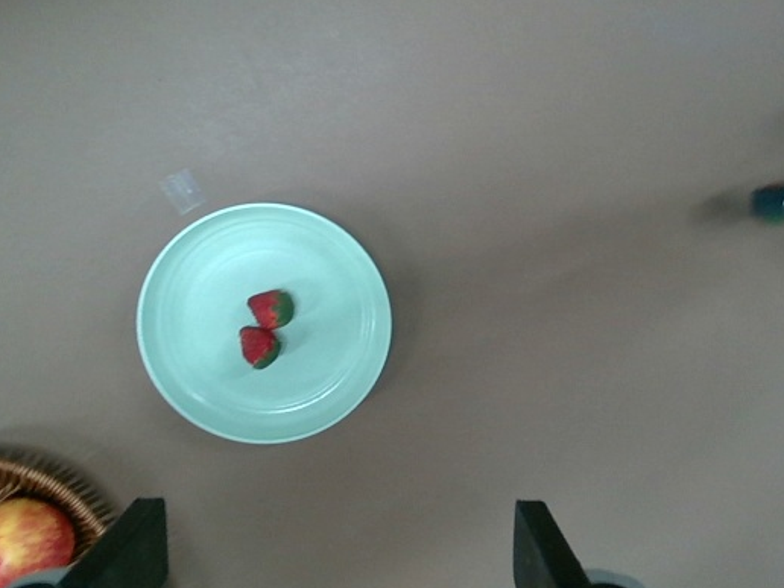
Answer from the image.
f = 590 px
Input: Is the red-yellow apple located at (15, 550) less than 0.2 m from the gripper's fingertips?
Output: No.
